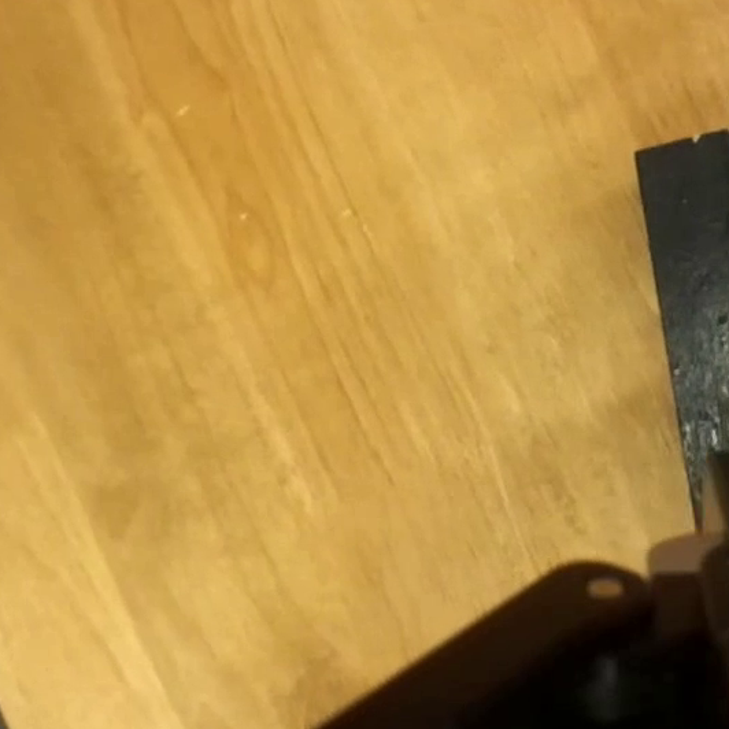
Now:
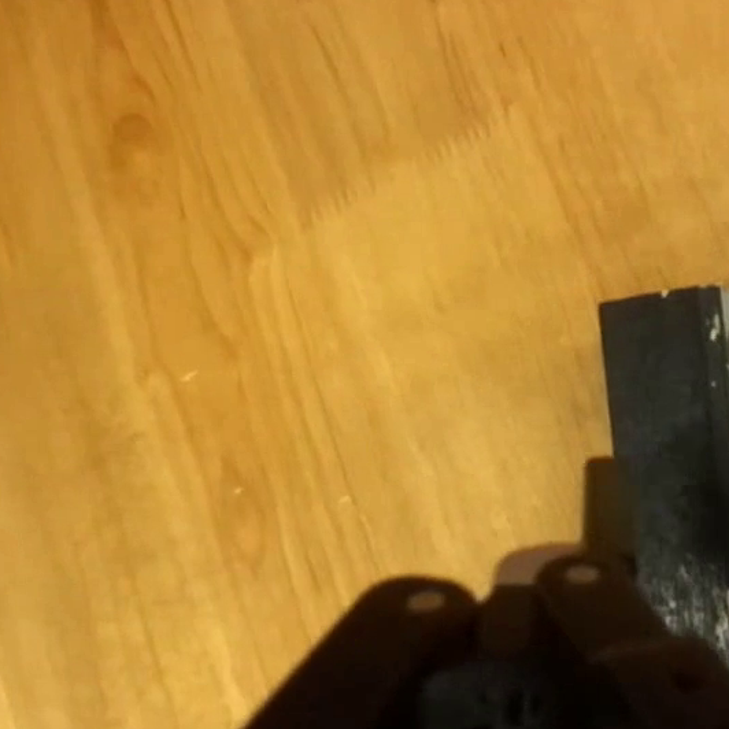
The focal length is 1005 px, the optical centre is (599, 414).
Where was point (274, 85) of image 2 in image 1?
out of view
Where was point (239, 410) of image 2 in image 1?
[235, 139]
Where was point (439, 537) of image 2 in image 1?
[439, 239]
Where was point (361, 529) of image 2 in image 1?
[364, 240]
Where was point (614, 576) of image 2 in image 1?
on the gripper
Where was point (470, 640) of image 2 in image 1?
on the gripper
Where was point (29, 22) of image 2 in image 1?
out of view
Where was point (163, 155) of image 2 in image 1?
out of view
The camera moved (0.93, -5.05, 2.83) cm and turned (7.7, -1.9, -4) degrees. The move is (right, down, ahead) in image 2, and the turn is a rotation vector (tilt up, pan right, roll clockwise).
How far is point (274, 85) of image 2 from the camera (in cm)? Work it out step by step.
In image 1: out of view, so can't triangulate
Estimated depth ≈ 30.9 cm
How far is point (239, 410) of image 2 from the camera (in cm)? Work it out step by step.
In image 1: (235, 139)
Lens distortion: small
With the camera's turn undone = (235, 139) rotated by (-7.7, 1.9, 4) degrees = (297, 260)
Shift in y = 260 − 410 = -150 px
Pixels from centre = 260 − 414 = -154 px
Depth = (focal length × move down − pixels from centre × move ahead) ÷ shift = (1005 × (-5.05) − (-154) × 2.83) ÷ (-150) = (-5075.25 − (-435.82)) ÷ (-150) = -4639.43 ÷ (-150) = 30.9 cm
